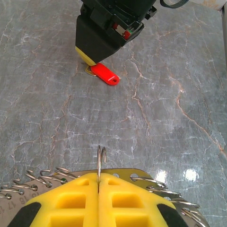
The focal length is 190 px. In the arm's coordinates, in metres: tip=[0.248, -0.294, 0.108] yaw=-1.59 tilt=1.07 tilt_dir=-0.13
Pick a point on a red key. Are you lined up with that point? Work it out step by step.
Red key: at (106, 75)
Where the gripper would land if lowered vertically: (79, 210)
Error right in the picture ≈ 0.028 m
Error up in the picture ≈ 0.170 m
Picture right, in the arm's axes = (cos(yaw), sin(yaw)) = (cos(-1.59), sin(-1.59)) = (-0.019, -1.000)
Picture up, in the arm's axes = (-sin(yaw), cos(yaw)) = (1.000, -0.019)
Move = error right × picture right + error up × picture up = 0.028 × (-0.019, -1.000) + 0.170 × (1.000, -0.019) = (0.169, -0.031) m
New position = tip + move = (0.248, -0.294) + (0.169, -0.031) = (0.417, -0.325) m
Distance to move = √(0.169² + (-0.031)²) = 0.172 m
Lined up (within 0.02 m)? 0.172 ≥ 0.02, so no
